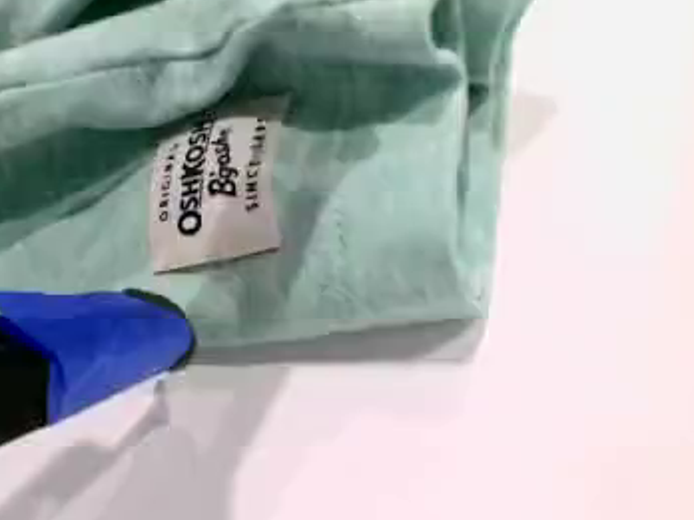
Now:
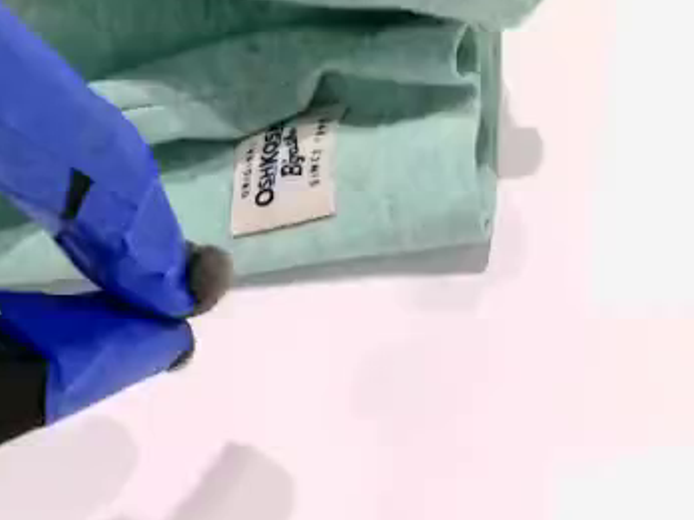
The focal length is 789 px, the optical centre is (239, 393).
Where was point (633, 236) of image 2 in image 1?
out of view
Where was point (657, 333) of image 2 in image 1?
out of view
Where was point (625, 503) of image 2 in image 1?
out of view
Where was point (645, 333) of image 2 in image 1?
out of view
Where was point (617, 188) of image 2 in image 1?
out of view
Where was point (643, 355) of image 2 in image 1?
out of view
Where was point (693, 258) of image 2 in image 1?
out of view
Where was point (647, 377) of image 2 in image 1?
out of view
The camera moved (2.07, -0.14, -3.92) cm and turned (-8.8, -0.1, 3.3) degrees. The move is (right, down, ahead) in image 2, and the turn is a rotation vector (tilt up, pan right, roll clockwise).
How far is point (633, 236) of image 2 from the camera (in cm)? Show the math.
In image 1: out of view, so can't triangulate
Estimated depth ~ 10.4 cm
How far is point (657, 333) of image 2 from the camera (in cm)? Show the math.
In image 1: out of view, so can't triangulate
Estimated depth ~ 9.8 cm
